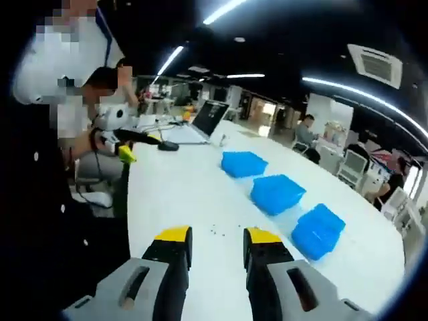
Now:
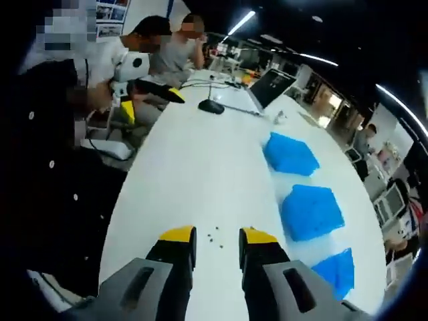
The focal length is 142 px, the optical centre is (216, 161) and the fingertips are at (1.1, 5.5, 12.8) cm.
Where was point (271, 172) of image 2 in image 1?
[233, 180]
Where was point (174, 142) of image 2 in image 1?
[152, 179]
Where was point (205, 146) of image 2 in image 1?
[177, 176]
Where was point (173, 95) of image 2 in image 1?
[152, 139]
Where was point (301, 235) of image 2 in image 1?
[275, 208]
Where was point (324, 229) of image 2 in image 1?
[292, 201]
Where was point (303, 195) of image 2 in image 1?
[264, 184]
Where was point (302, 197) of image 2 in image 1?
[263, 186]
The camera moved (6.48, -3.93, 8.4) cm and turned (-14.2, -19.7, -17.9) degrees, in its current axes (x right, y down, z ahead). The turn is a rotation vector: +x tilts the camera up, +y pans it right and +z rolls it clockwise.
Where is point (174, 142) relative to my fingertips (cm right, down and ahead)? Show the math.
In image 1: (152, 179)
Lens distortion: too large to triangulate
Depth by eye: about 34.3 cm
Right of the camera: about -10.7 cm
Down from the camera: about -4.9 cm
Offset = (right, down, depth) - fingertips = (-10.7, -4.9, 34.3) - (1.1, 5.5, 12.8) = (-11.8, -10.4, 21.5) cm
Between the fingers? no
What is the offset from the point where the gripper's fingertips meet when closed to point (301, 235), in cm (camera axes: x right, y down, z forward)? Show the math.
In image 1: (275, 208)
Lens distortion: too large to triangulate
Depth by eye: about 21.1 cm
Right of the camera: about 16.5 cm
Down from the camera: about 14.2 cm
Offset = (right, down, depth) - fingertips = (16.5, 14.2, 21.1) - (1.1, 5.5, 12.8) = (15.4, 8.7, 8.3) cm
Between the fingers? no
